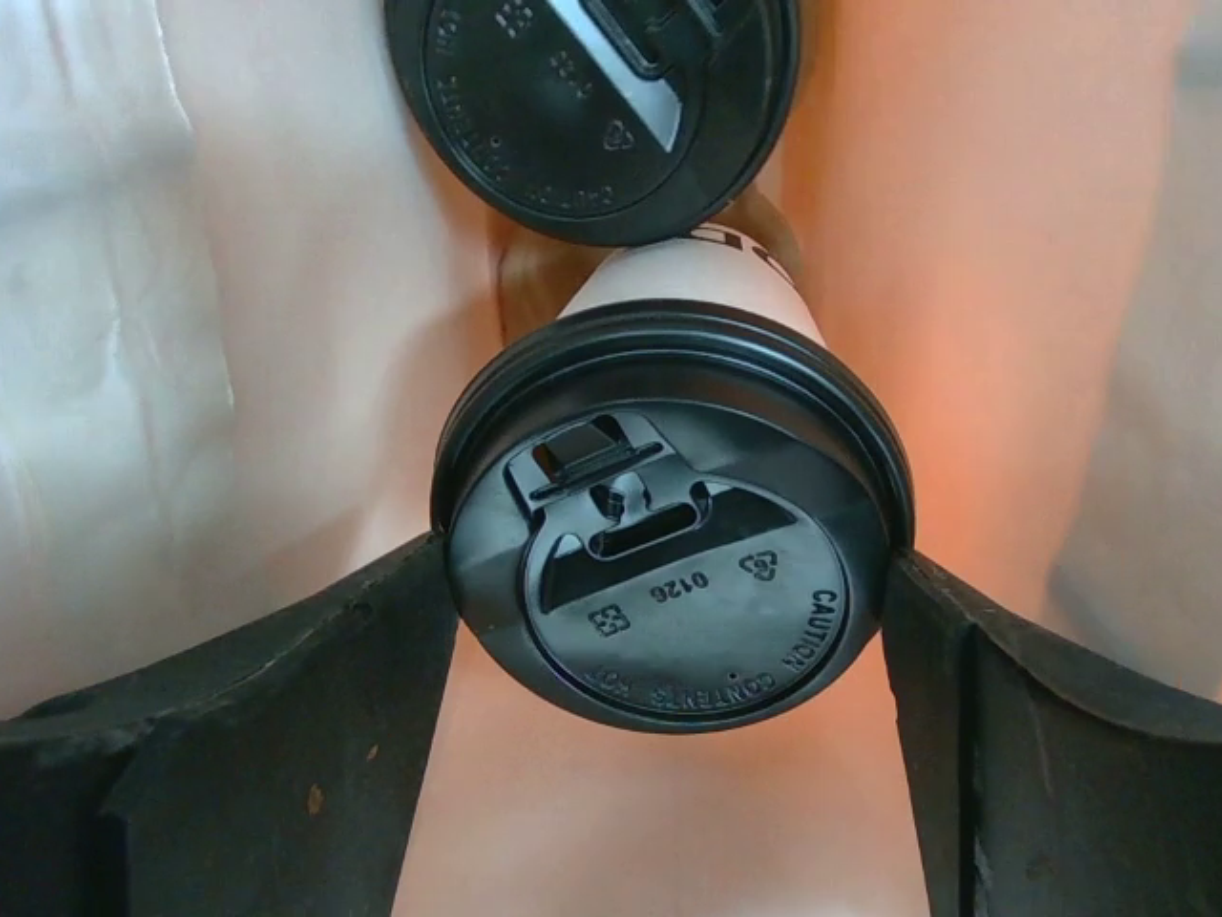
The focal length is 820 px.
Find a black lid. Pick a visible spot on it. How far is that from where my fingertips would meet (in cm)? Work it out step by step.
Where the fingertips would meet: at (667, 553), depth ≈ 14.9 cm
Black lid: at (671, 482), depth ≈ 13.1 cm
Forward = object depth − fingertip depth = 13.1 − 14.9 = -1.8 cm
Right of the fingertips ≈ 0.1 cm
Down from the fingertips ≈ -1.3 cm
Total distance = √(forward² + right² + down²) = √((-1.8)² + 0.1² + (-1.3)²) = 2.2 cm
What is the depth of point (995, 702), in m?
0.086
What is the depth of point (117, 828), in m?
0.062
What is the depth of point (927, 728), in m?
0.112
